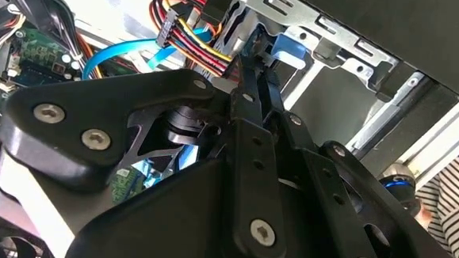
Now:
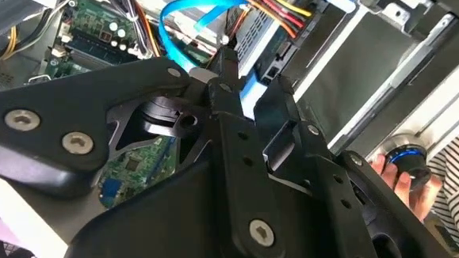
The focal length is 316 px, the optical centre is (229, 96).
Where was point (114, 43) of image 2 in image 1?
[68, 76]
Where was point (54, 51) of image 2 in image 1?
[1, 86]
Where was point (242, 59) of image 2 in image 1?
hidden
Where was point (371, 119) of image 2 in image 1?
hidden
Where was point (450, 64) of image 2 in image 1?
[422, 127]
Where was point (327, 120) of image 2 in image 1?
hidden
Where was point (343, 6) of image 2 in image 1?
[292, 63]
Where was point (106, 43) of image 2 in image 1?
[60, 76]
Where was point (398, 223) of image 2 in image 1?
on the gripper
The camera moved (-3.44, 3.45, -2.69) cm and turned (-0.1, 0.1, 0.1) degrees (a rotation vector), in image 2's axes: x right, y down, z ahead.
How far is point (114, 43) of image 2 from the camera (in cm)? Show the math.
Same point in image 1: (68, 76)
Lens distortion: small
Without the rotation = (68, 76) rotated by (0.1, -0.1, -0.1) degrees = (67, 76)
Parallax in x = 67 - 114 = -47 px
Pixels from centre = 67 - 229 = -162 px
Depth = (focal length * move right - pixels from centre * move ahead) / parallax = (316 * (-3.44) - (-162) * (-2.69)) / (-47) = (-1087.04 - 435.78) / (-47) = -1522.82 / (-47) = 32.4 cm
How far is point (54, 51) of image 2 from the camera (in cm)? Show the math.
Same point in image 1: (1, 86)
Lens distortion: small
Without the rotation = (1, 86) rotated by (0.1, -0.1, -0.1) degrees = (0, 86)
Parallax in x = 0 - 54 = -54 px
Pixels from centre = 0 - 229 = -229 px
Depth = (focal length * move right - pixels from centre * move ahead) / parallax = (316 * (-3.44) - (-229) * (-2.69)) / (-54) = (-1087.04 - 616.01) / (-54) = -1703.05 / (-54) = 31.5 cm
